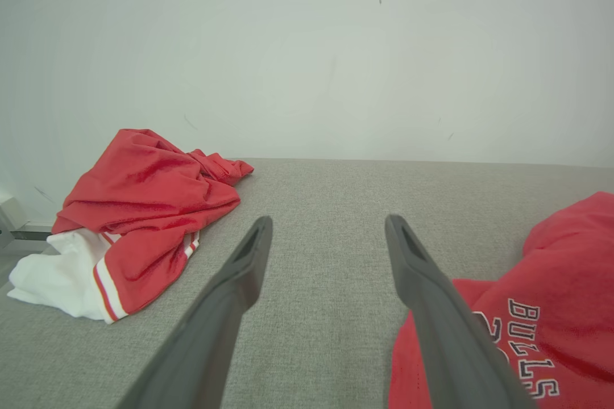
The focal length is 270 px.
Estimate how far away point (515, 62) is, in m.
0.54
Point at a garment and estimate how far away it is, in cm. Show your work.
Position in the image: (154, 191)
Opposite edges: (62, 309), (190, 152)
Size in pixels = sqrt((190 - 62)^2 + (309 - 152)^2) = 203 px
Actual size ≈ 19.4 cm
Depth = focal length * actual size / size in pixels = 270 * 19.4 / 203 = 25.8 cm
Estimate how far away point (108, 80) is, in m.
0.57
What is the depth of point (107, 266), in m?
0.22
